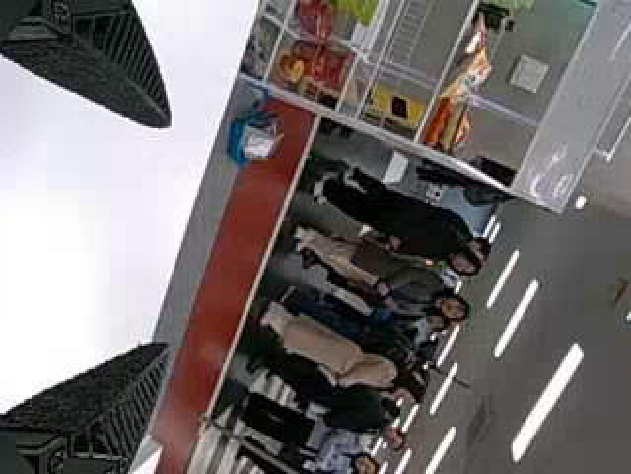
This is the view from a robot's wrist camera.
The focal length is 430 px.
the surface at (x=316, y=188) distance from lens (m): 3.83
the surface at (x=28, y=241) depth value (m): 0.36
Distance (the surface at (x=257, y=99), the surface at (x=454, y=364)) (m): 6.74
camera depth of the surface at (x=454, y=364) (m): 7.55
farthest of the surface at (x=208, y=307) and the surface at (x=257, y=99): surface at (x=208, y=307)
